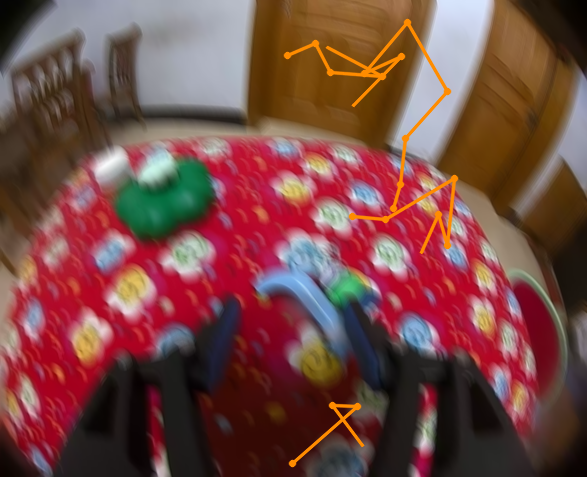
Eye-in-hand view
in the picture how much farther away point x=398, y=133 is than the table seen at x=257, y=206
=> 1.009 m
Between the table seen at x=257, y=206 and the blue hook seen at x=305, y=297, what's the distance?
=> 0.096 m
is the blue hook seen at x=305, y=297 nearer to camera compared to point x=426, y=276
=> yes
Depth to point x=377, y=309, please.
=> 0.144 m
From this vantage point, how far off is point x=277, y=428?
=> 0.091 m
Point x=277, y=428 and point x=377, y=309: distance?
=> 0.101 m
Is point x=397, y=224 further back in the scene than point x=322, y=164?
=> no
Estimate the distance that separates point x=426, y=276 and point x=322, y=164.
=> 0.157 m
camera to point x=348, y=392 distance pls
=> 0.107 m
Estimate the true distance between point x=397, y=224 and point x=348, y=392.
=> 0.156 m
